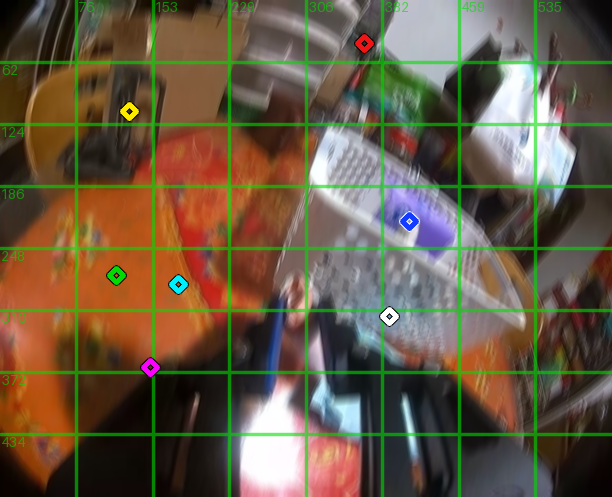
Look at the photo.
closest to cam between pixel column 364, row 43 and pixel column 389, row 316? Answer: Pixel column 389, row 316.
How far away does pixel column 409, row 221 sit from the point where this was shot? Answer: 0.192 metres.
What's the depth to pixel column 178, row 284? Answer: 0.184 metres.
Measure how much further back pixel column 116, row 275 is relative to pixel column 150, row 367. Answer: 0.030 metres.
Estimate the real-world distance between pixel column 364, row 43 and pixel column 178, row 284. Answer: 1.020 metres.
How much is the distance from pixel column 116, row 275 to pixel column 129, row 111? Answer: 0.197 metres.
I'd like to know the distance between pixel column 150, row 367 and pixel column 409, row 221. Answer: 0.240 metres.
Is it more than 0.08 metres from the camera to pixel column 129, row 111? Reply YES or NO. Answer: YES.
